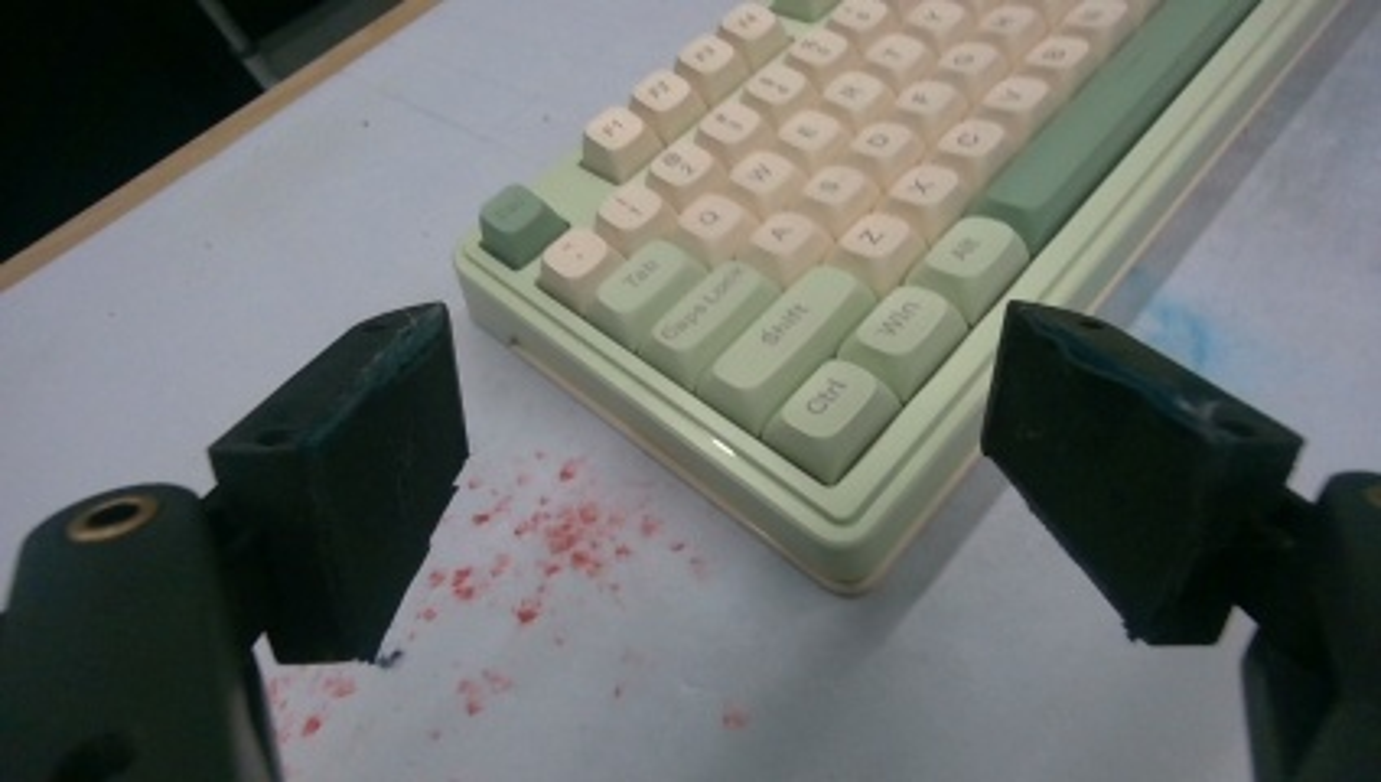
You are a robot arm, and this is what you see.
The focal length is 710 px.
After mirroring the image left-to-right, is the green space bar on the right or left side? left
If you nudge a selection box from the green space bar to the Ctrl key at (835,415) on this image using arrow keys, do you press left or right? left
